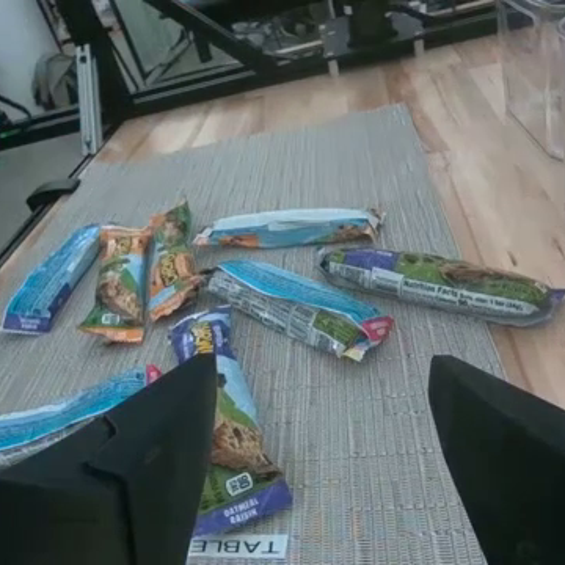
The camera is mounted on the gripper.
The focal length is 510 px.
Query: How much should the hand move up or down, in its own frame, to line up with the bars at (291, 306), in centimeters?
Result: 5.6 centimeters down.
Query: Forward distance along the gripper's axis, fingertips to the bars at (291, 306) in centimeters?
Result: 16.7 centimeters.
